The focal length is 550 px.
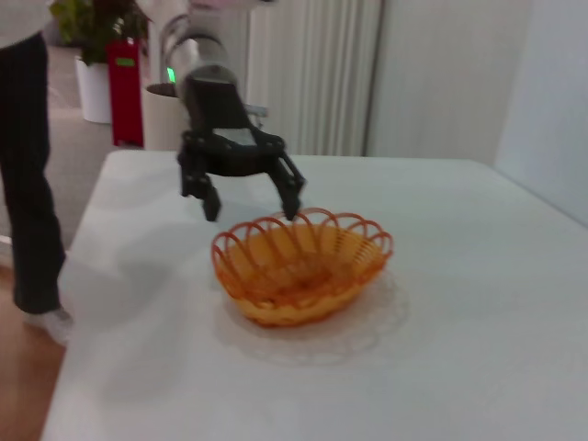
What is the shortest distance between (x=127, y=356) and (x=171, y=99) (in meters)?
2.00

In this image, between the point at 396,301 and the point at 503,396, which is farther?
the point at 396,301

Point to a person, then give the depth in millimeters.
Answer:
(28, 155), 1390 millimeters

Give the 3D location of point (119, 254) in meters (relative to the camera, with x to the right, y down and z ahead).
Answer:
(-0.172, 0.032, 0.535)

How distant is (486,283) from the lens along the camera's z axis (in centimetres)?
53.9

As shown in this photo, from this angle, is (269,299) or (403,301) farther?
(403,301)

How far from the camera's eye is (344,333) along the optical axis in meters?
0.44

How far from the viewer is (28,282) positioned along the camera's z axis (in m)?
1.52

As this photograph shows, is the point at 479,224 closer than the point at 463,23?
Yes

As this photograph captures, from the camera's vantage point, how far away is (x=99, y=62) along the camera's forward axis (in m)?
3.13

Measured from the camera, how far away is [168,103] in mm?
2273

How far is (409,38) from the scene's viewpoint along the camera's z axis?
4.457 feet

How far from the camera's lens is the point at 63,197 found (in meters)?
2.44

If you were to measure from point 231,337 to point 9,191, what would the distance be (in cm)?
122.0

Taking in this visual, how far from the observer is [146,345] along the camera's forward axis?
1.341 feet

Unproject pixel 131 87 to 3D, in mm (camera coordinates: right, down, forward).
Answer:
(-904, -721, 3014)

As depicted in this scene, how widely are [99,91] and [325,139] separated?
6.807 ft

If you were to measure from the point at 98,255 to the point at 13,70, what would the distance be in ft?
3.10
